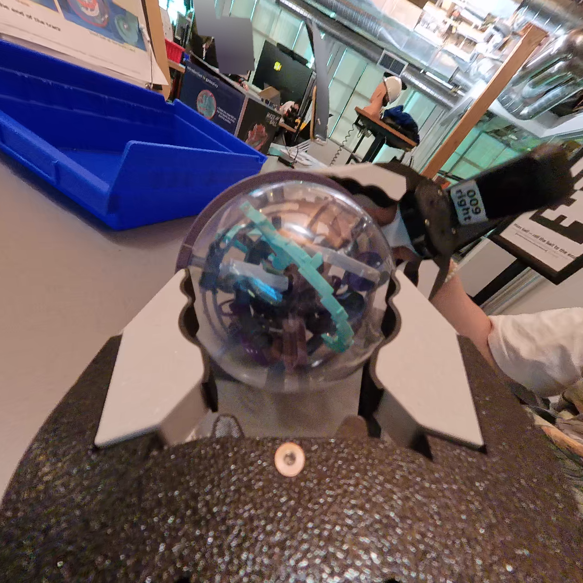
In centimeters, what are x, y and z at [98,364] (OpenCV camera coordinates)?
(-5.9, 2.2, 7.5)

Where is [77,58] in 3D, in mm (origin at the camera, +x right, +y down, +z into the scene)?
(-278, -303, 317)

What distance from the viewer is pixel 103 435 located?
0.058m

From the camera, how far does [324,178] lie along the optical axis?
147 mm

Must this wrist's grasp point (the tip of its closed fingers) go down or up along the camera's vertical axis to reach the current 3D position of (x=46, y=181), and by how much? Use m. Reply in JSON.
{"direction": "up", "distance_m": 0.111}

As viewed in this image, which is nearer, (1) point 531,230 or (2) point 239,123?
(2) point 239,123

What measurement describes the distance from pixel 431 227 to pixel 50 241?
0.353m

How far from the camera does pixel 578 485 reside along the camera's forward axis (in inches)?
9.62

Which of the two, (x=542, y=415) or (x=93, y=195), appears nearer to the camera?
(x=93, y=195)

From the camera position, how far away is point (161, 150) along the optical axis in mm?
243

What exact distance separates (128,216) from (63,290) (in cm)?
11.0

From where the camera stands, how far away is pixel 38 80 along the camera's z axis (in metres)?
0.290

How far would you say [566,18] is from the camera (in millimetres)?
2342

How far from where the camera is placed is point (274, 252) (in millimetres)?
128

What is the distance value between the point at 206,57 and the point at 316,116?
3489mm

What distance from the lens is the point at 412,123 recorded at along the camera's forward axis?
2.485 meters

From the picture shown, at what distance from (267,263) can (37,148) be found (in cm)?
28.6

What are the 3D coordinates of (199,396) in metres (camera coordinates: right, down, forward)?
(-0.026, 0.029, 0.068)

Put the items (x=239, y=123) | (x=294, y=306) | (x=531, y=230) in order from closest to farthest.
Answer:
(x=294, y=306)
(x=239, y=123)
(x=531, y=230)

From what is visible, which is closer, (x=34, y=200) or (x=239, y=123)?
(x=34, y=200)

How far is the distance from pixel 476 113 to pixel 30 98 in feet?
14.512

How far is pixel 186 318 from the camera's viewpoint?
0.096 metres

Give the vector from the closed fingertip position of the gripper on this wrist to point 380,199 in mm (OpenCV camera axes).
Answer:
(81, -69, 69)

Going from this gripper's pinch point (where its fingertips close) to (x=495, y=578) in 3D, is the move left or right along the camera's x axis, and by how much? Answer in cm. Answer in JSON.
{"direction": "right", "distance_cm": 3.1}

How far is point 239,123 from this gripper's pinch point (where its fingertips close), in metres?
0.539

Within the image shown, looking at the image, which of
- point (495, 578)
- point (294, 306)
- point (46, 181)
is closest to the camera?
point (495, 578)

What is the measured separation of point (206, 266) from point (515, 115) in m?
5.906
